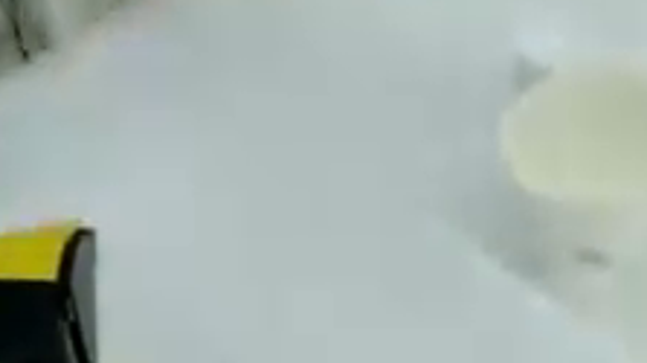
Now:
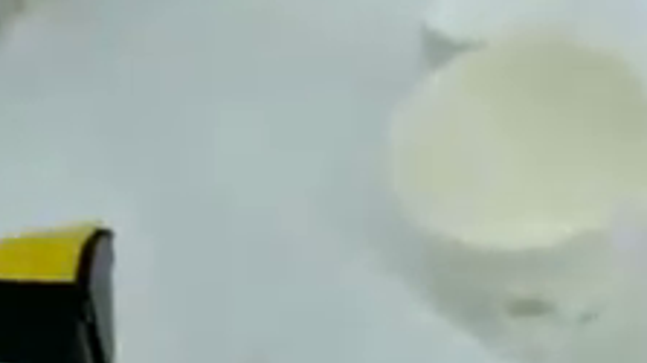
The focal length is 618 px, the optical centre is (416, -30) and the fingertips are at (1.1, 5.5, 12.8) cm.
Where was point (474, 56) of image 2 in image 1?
[547, 83]
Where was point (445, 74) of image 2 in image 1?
[530, 96]
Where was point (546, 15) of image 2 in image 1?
[594, 50]
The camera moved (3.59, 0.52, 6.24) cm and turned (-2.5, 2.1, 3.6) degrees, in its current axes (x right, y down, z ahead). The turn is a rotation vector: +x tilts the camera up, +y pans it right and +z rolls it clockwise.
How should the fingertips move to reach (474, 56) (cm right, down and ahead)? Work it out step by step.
Match in image 1: (547, 83)
Lens distortion: too large to triangulate
Depth by eye: about 18.1 cm
Right of the camera = (x - centre x) * depth / focal length = (474 - 416) * 18.1 / 618 = 1.7 cm
Down from the camera = (y - centre y) * depth / focal length = (56 - (-30)) * 18.1 / 618 = 2.5 cm
Offset = (right, down, depth) - fingertips = (1.7, 2.5, 18.1) - (1.1, 5.5, 12.8) = (0.6, -3.0, 5.3) cm
Would closing now pinch that exact spot? no
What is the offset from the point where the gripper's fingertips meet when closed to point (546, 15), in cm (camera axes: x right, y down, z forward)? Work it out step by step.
Match in image 1: (594, 50)
Lens distortion: too large to triangulate
Depth by eye: about 19.3 cm
Right of the camera = (x - centre x) * depth / focal length = (546 - 416) * 19.3 / 618 = 4.1 cm
Down from the camera = (y - centre y) * depth / focal length = (15 - (-30)) * 19.3 / 618 = 1.4 cm
Offset = (right, down, depth) - fingertips = (4.1, 1.4, 19.3) - (1.1, 5.5, 12.8) = (3.0, -4.1, 6.5) cm
Would closing now pinch that exact spot? no
